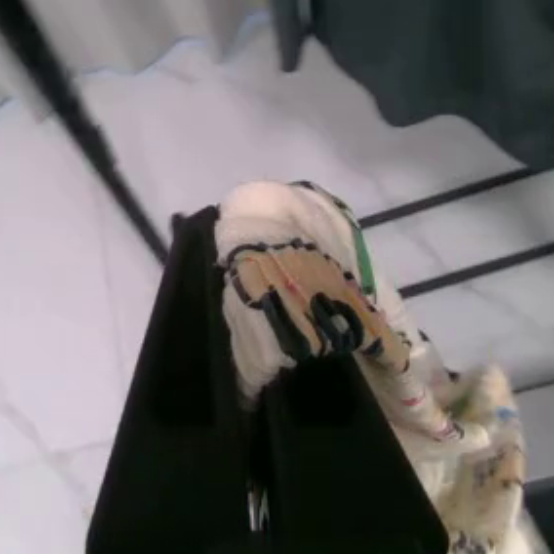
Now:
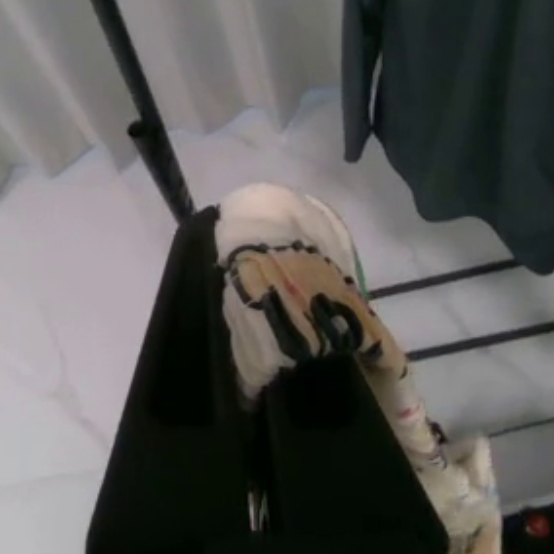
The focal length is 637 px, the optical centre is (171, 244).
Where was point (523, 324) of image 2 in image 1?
[517, 249]
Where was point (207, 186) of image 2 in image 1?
[140, 132]
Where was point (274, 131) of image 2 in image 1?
[212, 63]
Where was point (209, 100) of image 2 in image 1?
[136, 31]
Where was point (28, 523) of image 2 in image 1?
out of view
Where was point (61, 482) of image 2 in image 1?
out of view
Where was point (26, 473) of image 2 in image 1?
out of view
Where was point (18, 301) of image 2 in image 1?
out of view
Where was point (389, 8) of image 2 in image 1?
out of view
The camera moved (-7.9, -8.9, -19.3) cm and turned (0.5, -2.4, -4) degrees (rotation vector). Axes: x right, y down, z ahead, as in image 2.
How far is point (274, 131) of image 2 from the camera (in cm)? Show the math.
Same point in image 1: (212, 63)
Lens distortion: small
With the camera's turn undone = (212, 63) rotated by (-0.5, 2.4, 4) degrees = (251, 73)
Shift in y = 73 - 131 = -58 px
Pixels from centre = 73 - 244 = -171 px
Depth = (focal length * move down - pixels from centre * move ahead) / shift = (637 * (-8.9) - (-171) * (-19.3)) / (-58) = (-5669.3 - 3300.3) / (-58) = -8969.6 / (-58) = 154.6 cm
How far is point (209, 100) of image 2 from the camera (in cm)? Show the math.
Same point in image 1: (136, 31)
Lens distortion: small
With the camera's turn undone = (136, 31) rotated by (-0.5, 2.4, 4) degrees = (177, 36)
Shift in y = 36 - 100 = -64 px
Pixels from centre = 36 - 244 = -208 px
Depth = (focal length * move down - pixels from centre * move ahead) / shift = (637 * (-8.9) - (-208) * (-19.3)) / (-64) = (-5669.3 - 4014.4) / (-64) = -9683.7 / (-64) = 151.3 cm
